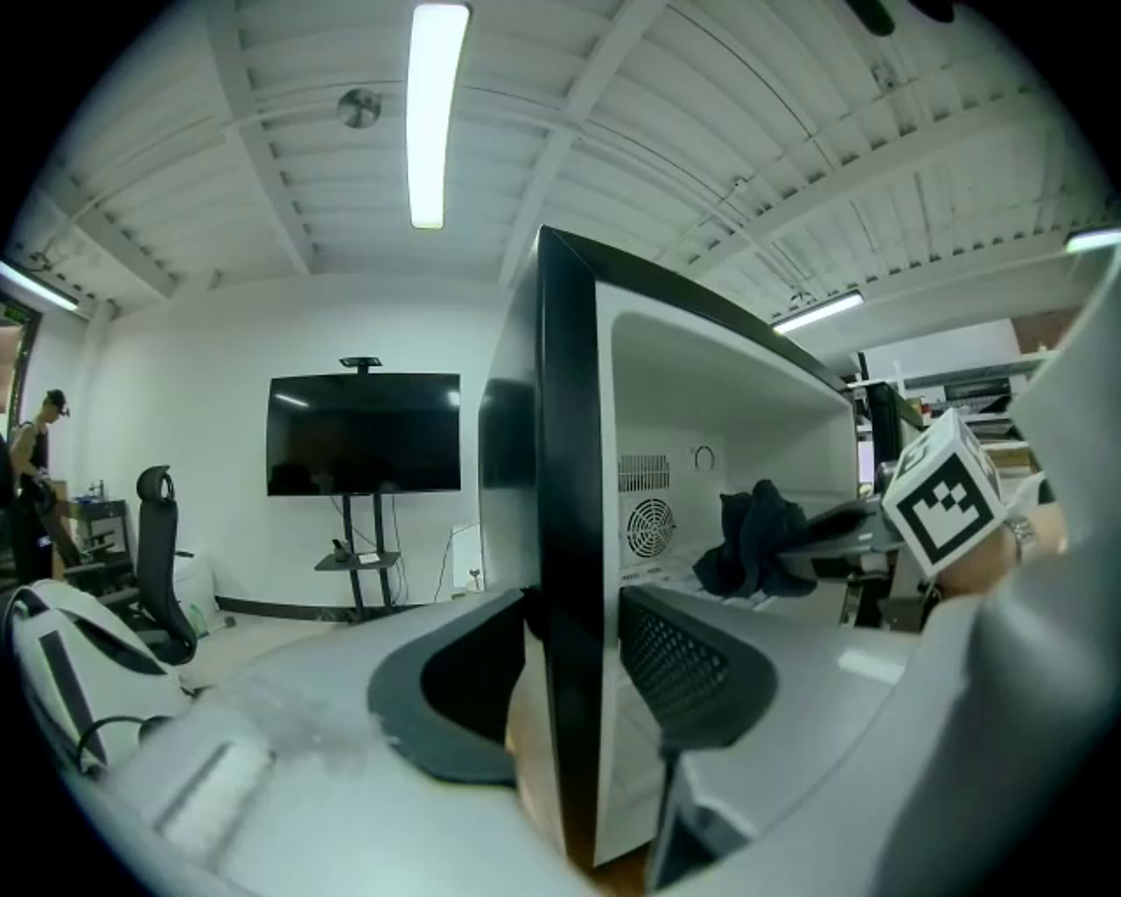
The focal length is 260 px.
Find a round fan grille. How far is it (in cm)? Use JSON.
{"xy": [652, 519], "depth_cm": 33.7}
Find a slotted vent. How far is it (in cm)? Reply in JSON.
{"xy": [640, 472], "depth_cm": 34.7}
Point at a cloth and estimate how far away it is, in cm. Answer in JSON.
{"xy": [761, 521], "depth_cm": 21.7}
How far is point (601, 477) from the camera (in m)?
0.090
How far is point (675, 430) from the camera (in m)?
0.371
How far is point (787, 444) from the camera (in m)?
0.314
